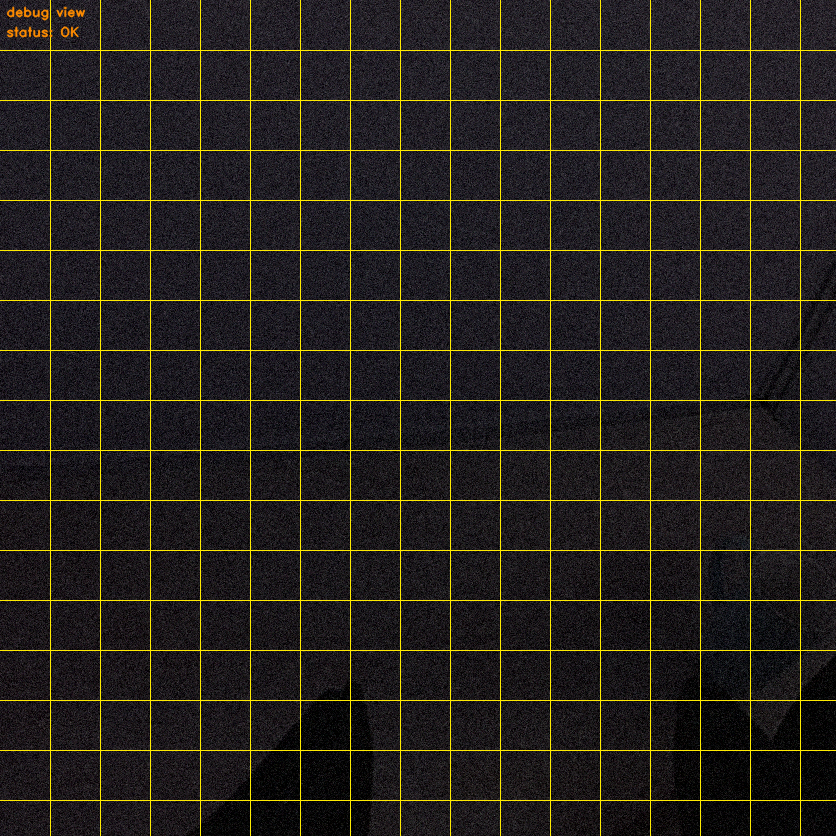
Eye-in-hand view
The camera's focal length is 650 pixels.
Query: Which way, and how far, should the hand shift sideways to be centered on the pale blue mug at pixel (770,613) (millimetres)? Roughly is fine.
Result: right: 181 mm
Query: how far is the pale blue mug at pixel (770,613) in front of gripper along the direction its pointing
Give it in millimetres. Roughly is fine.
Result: ~243 mm
